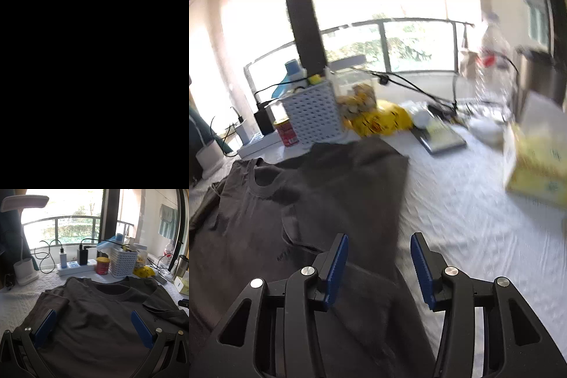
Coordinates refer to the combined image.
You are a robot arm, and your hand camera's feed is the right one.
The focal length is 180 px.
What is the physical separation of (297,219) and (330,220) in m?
0.049

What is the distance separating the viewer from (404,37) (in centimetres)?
129.3

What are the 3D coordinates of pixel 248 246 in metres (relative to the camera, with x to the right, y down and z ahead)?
(-0.176, 0.077, 0.187)

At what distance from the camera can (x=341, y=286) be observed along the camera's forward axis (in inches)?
5.27

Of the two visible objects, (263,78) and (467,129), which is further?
(263,78)

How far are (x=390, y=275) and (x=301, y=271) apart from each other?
0.082 m

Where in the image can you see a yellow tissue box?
[547,172]

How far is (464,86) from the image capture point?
1.495 meters

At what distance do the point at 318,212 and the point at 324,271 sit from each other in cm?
12.3

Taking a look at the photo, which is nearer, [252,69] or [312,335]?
[312,335]

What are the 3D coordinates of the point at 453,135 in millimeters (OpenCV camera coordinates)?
(120, -86, 258)

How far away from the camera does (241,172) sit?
29.9 centimetres

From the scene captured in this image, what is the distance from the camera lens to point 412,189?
20.7 centimetres

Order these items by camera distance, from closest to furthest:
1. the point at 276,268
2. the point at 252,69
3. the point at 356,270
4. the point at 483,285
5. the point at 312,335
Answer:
1. the point at 312,335
2. the point at 483,285
3. the point at 356,270
4. the point at 276,268
5. the point at 252,69

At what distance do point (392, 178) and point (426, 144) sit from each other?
0.095 meters

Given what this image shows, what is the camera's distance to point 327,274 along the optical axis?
0.074 metres

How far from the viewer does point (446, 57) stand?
57.48 inches

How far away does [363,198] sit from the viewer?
18.7 centimetres
